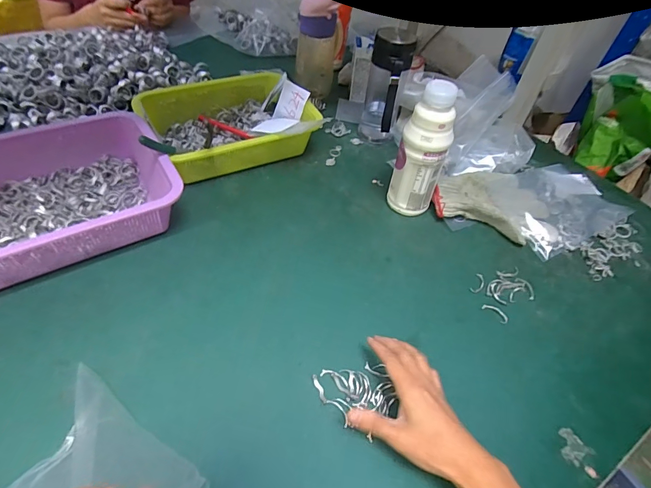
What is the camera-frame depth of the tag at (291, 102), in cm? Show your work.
Edges: (289, 80), (275, 119)
Real span parallel to the image plane ~ 7.0 cm
Apparent span = sqrt((289 - 275)**2 + (119 - 80)**2) = 41 px
Focal length ~ 390 px
Depth = focal length * real span / apparent span = 390 * 7.0 / 41 = 66.6 cm
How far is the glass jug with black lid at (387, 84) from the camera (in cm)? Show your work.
Edges: (399, 27), (370, 141)
Real span parallel to the image plane ~ 20.3 cm
Apparent span = sqrt((399 - 370)**2 + (141 - 27)**2) = 118 px
Depth = focal length * real span / apparent span = 390 * 20.3 / 118 = 67.1 cm
